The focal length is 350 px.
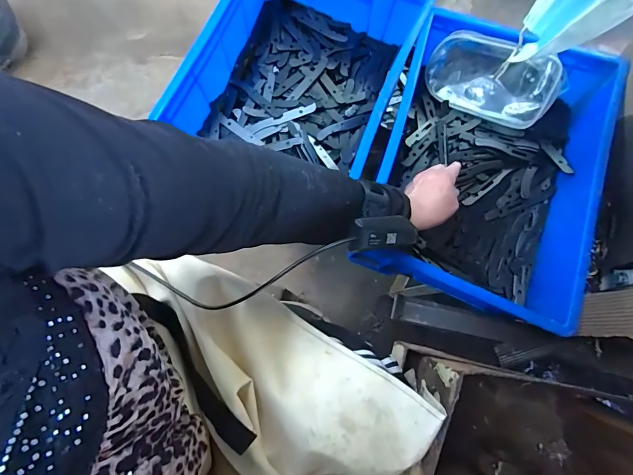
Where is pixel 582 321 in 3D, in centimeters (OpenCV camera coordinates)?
(33.7, 10.7, 43.6)

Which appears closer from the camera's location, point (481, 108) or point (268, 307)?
point (268, 307)

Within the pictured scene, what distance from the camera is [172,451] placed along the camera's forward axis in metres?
0.220

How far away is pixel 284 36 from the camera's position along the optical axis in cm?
64.5

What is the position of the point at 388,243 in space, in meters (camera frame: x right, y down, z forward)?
(0.072, 0.006, 0.344)

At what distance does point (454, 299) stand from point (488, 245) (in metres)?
0.110

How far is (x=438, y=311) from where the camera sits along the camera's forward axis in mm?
510

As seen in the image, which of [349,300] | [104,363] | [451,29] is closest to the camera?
[104,363]

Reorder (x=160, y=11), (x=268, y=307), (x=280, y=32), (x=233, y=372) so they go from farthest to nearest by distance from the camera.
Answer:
(x=160, y=11), (x=280, y=32), (x=268, y=307), (x=233, y=372)

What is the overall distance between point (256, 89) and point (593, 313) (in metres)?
0.589

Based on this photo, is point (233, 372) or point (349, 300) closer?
point (233, 372)

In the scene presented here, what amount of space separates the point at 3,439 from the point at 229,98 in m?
0.559

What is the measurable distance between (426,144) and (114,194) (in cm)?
50.3

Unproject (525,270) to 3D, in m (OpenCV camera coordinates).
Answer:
(0.324, 0.051, 0.534)

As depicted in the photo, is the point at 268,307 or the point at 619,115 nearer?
the point at 268,307

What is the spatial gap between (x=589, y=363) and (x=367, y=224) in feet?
1.307

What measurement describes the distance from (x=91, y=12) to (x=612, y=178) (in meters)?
1.922

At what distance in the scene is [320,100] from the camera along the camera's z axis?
598mm

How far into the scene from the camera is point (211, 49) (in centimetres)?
53.1

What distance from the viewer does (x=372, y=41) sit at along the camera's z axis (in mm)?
667

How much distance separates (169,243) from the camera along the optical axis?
0.751 feet

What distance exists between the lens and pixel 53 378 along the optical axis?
0.583ft

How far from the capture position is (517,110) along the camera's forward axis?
1.786 feet
